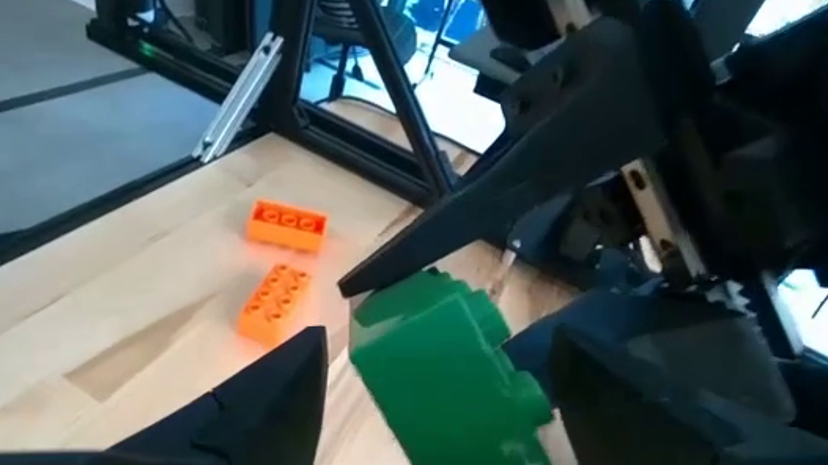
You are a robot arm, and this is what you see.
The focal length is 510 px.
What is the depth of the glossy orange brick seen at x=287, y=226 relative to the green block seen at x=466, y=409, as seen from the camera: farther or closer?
farther
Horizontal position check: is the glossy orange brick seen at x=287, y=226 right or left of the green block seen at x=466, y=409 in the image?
left
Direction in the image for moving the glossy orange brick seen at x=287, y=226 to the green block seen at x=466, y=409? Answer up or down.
down
